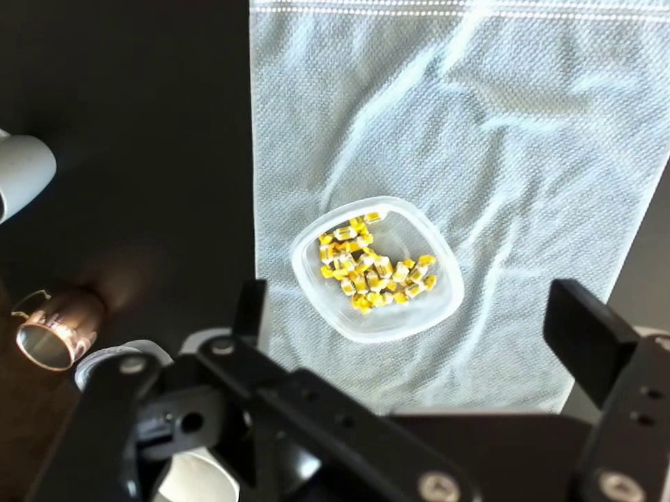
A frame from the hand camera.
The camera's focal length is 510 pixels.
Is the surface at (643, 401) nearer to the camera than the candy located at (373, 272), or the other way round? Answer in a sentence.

The surface at (643, 401) is in front.

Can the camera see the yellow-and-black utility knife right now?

No.

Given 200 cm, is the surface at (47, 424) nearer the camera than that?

No.

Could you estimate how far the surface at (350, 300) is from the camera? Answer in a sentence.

I'd say 64.1 cm.

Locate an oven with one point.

This image doesn't seem to have an oven in it.

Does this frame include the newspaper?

No.

